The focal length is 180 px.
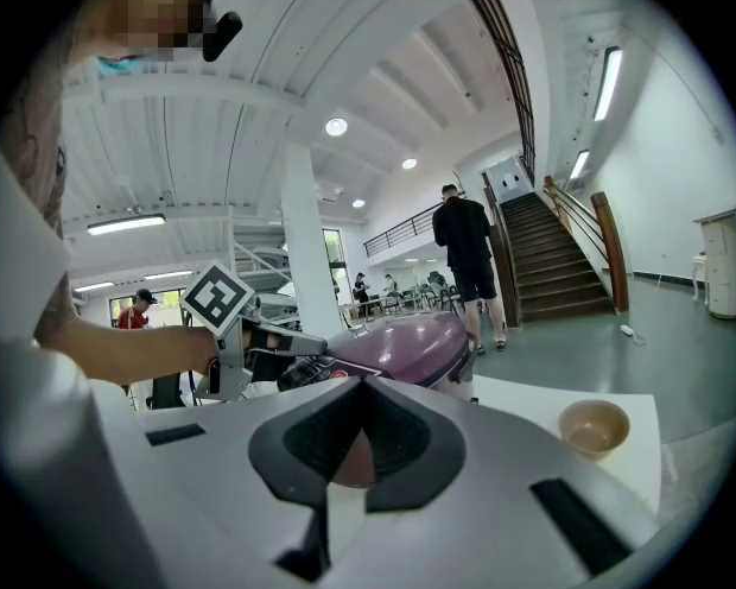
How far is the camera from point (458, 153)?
199.18 inches

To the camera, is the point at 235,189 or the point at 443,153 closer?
the point at 235,189

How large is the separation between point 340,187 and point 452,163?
4445mm

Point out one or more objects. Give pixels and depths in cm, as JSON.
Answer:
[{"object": "cooker", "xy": [408, 341], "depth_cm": 24.0}]

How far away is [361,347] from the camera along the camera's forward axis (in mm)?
249

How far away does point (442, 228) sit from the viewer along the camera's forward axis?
161.6 cm

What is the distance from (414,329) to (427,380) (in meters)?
0.08

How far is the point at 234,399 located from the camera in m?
0.17

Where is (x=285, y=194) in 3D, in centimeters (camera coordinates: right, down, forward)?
(-72.4, -87.8, 136.3)

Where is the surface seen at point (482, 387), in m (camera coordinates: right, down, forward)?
(0.302, 0.248, 0.400)

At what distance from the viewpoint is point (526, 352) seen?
1278mm

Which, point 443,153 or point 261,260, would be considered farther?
point 443,153

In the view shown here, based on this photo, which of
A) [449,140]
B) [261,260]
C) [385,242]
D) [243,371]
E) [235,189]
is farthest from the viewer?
[385,242]

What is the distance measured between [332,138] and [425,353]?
21.831 ft

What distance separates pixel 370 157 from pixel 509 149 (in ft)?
16.76

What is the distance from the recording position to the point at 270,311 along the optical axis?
4.413ft

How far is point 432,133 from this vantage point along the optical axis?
16.501 ft

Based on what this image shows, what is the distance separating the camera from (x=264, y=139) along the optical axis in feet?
4.50
